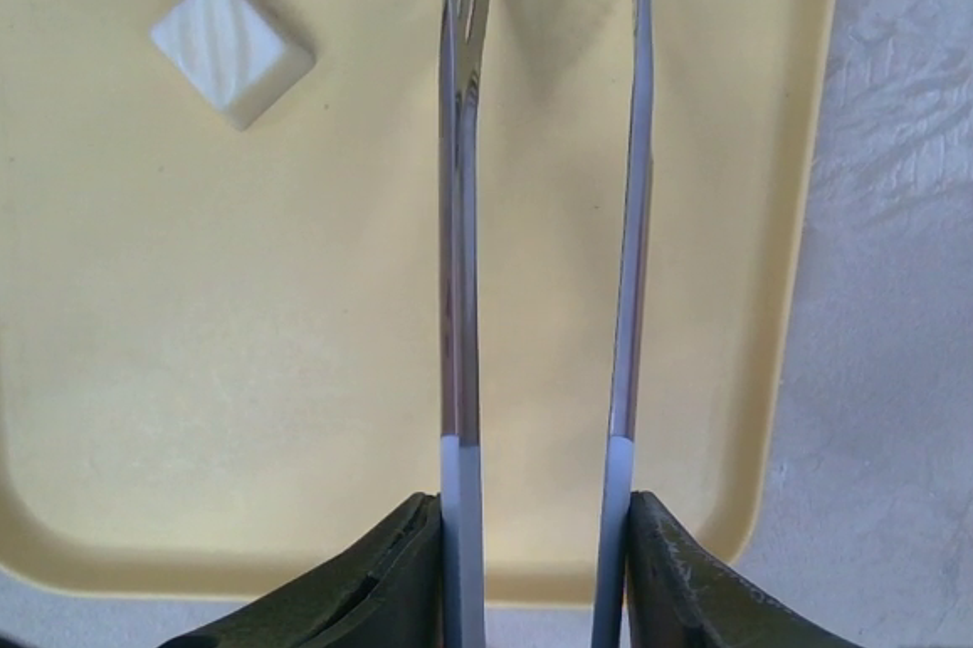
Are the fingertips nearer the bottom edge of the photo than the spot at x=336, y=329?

Yes.

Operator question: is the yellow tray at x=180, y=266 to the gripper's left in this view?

yes

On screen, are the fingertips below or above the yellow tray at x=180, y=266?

The fingertips appear below the yellow tray at x=180, y=266 in the photo.

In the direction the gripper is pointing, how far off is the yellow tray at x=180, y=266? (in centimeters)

7.1 centimeters in the pointing direction.

